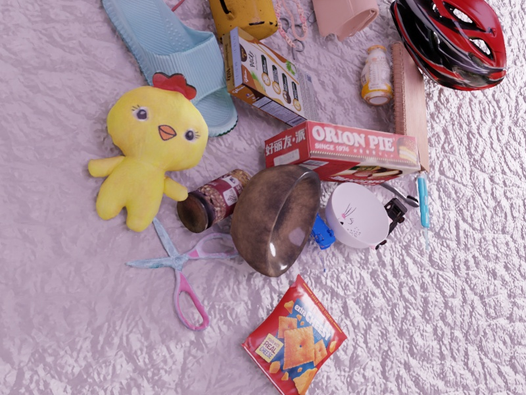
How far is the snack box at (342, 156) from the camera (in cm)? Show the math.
Edge pixels: (264, 142), (421, 167)
Physical size parallel to the image plane ≈ 25.5 cm
Size in the image = sqrt((421 - 264)^2 + (167 - 142)^2) = 159 px
Focal length ≈ 600 px
Distance = focal length * physical size / size in the image = 600 * 25.5 / 159 = 96.2 cm
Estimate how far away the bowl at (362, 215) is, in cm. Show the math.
Edge pixels: (325, 219), (391, 219)
Physical size parallel to the image plane ≈ 10.8 cm
Size in the image = 391 - 325 = 66 px
Distance = focal length * physical size / size in the image = 600 * 10.8 / 66 = 98.2 cm
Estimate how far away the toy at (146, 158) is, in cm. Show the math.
Edge pixels: (141, 86), (141, 231)
Physical size parallel to the image plane ≈ 19.1 cm
Size in the image = 231 - 86 = 145 px
Distance = focal length * physical size / size in the image = 600 * 19.1 / 145 = 79.0 cm
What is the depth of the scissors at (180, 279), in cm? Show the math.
Edge pixels: (226, 233), (187, 328)
Physical size parallel to the image plane ≈ 14.0 cm
Size in the image = sqrt((226 - 187)^2 + (328 - 233)^2) = 103 px
Distance = focal length * physical size / size in the image = 600 * 14.0 / 103 = 81.6 cm
